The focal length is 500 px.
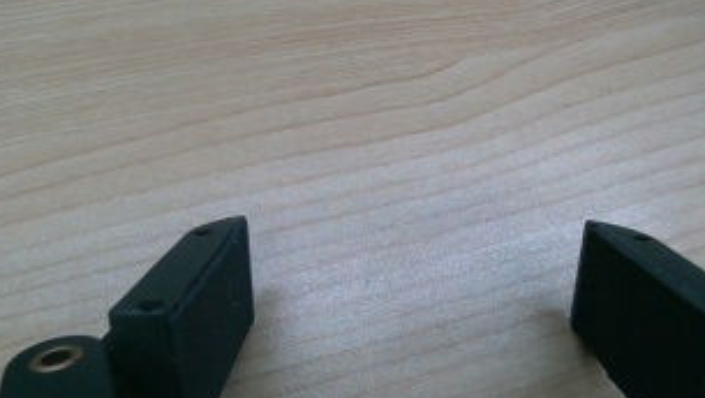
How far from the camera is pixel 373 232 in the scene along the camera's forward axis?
4.79 inches

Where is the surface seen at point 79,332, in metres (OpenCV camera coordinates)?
(-0.060, 0.029, 0.110)

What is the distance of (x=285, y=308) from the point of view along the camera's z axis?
0.112 m

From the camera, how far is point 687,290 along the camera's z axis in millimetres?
67

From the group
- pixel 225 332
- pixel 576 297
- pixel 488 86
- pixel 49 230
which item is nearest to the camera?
pixel 225 332

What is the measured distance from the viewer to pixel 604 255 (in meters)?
0.082

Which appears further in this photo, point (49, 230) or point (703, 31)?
point (703, 31)

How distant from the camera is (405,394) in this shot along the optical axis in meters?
0.102

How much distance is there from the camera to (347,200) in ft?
0.415

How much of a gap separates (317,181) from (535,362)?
0.067 meters

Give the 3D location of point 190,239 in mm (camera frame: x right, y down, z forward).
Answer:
(-27, 7, 83)

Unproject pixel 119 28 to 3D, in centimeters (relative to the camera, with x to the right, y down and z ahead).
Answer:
(-7.2, -5.2, 15.8)

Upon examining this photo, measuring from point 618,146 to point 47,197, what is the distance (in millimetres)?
149

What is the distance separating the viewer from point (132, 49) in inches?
6.04

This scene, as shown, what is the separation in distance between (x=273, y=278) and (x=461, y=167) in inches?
2.19

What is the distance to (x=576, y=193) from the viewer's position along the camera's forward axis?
127 millimetres

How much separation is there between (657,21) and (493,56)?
5.7 cm

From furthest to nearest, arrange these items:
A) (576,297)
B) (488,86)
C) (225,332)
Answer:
(488,86)
(576,297)
(225,332)

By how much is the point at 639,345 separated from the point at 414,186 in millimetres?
66

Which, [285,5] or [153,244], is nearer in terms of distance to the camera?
[153,244]

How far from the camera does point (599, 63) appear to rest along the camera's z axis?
150mm

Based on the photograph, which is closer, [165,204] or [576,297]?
[576,297]

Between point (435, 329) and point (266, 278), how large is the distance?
0.040 m
